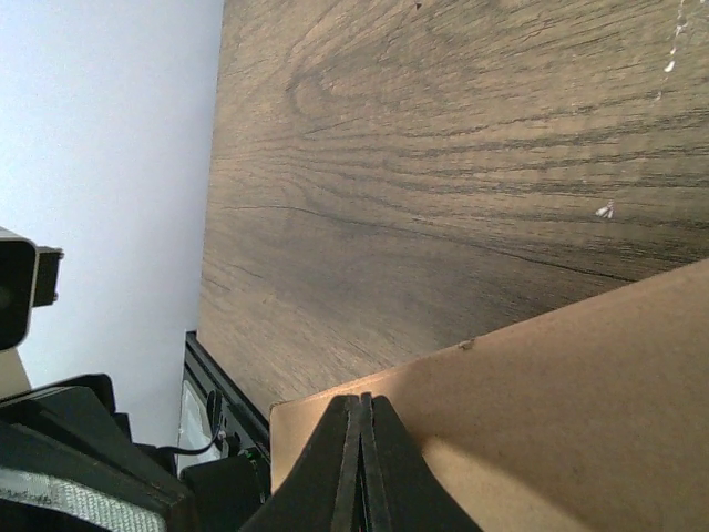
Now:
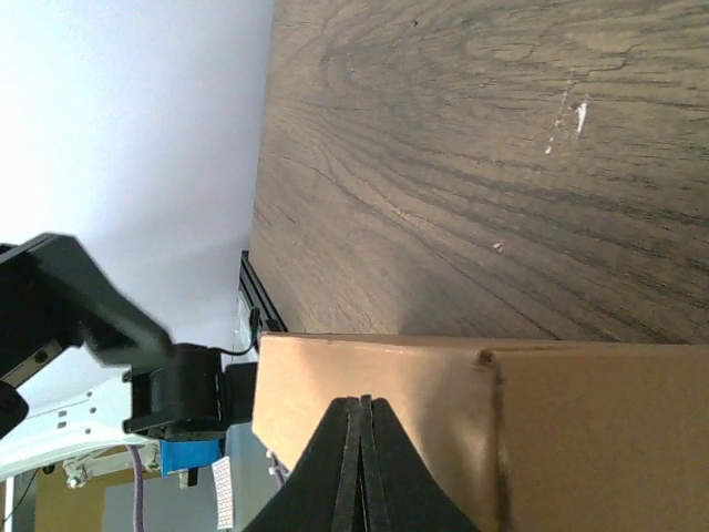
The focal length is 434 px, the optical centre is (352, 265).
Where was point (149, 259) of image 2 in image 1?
[69, 350]
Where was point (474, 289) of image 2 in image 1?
[573, 279]
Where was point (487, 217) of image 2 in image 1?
[578, 181]
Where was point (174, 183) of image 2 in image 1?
[103, 255]
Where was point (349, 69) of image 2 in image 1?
[327, 85]
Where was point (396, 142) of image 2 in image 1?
[406, 140]
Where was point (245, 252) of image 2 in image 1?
[191, 332]
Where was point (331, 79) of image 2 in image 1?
[302, 104]
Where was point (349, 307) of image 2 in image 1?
[356, 359]
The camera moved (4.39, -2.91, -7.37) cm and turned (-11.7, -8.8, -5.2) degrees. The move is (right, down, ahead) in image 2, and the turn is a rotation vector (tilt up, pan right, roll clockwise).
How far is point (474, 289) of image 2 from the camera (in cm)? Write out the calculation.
Same point in image 1: (573, 279)
Lens distortion: small
With the camera's turn undone = (573, 279) rotated by (11.7, 8.8, 5.2) degrees = (670, 212)
Disparity in x = 670 - 474 = 196 px
Pixels from centre = 670 - 352 = 318 px
Depth = (focal length × move right - pixels from centre × move ahead) / disparity = (434 × 4.39 - 318 × (-7.37)) / 196 = (1905.26 - (-2343.66)) / 196 = 4248.92 / 196 = 21.7 cm
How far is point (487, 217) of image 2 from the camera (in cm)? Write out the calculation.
Same point in image 1: (578, 181)
Lens distortion: small
With the camera's turn undone = (578, 181) rotated by (11.7, 8.8, 5.2) degrees = (702, 98)
Disparity in x = 702 - 487 = 215 px
Pixels from centre = 702 - 352 = 350 px
Depth = (focal length × move right - pixels from centre × move ahead) / disparity = (434 × 4.39 - 350 × (-7.37)) / 215 = (1905.26 - (-2579.5)) / 215 = 4484.76 / 215 = 20.9 cm
